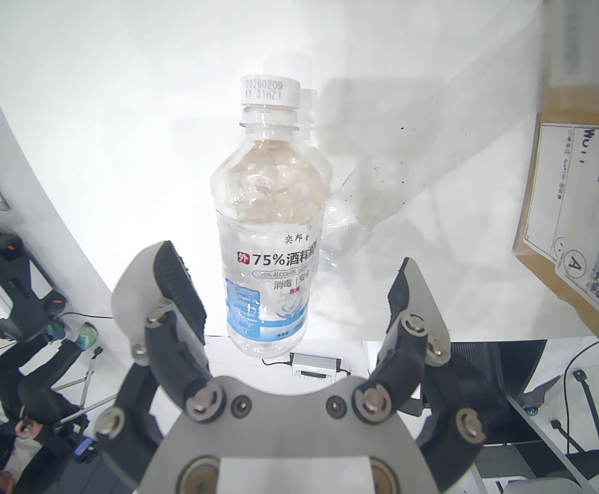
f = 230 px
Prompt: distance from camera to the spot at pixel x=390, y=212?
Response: ~158mm

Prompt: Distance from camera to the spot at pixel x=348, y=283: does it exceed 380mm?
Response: no

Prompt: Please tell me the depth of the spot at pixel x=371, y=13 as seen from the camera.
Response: ~106mm

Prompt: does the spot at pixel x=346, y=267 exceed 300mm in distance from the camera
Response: no

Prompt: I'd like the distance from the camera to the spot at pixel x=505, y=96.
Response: ~112mm

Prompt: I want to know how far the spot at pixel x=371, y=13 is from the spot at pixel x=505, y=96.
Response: ~86mm

